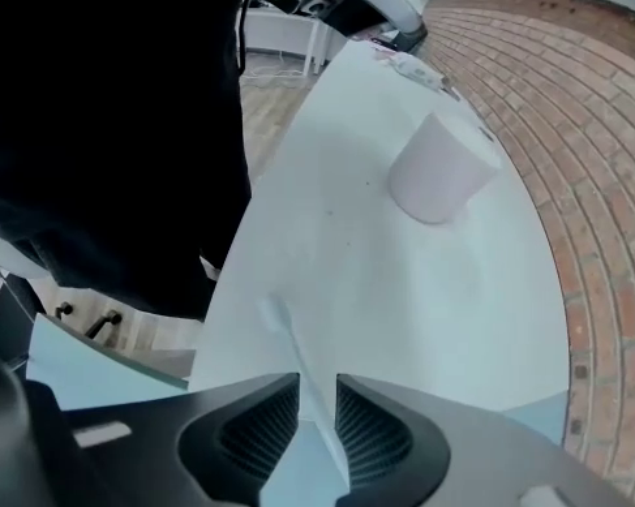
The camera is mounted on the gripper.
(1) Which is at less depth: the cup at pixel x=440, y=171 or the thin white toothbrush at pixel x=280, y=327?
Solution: thin white toothbrush
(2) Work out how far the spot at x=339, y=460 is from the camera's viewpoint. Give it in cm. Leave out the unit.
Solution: 9.3
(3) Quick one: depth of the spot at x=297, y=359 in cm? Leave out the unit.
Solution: 12.0
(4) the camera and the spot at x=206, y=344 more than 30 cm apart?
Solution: no
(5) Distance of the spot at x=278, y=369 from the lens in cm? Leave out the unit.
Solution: 11.5
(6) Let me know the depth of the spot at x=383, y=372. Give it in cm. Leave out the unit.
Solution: 12.6
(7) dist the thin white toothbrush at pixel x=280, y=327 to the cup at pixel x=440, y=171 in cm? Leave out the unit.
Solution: 18.1
